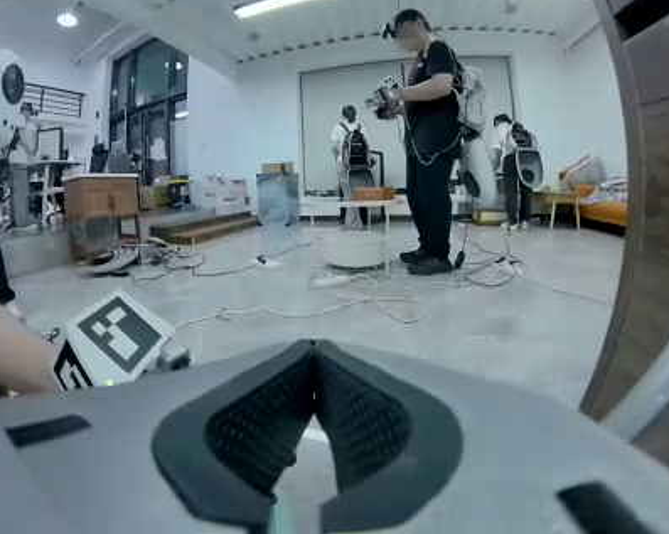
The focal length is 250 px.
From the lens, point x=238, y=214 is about 3.86 m away.
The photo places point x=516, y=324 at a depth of 0.93 m.
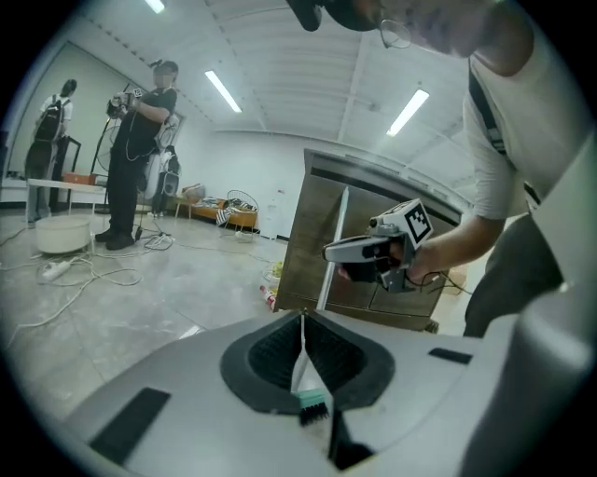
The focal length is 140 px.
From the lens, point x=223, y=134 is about 3.27 m away.
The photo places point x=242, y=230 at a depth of 3.32 m.
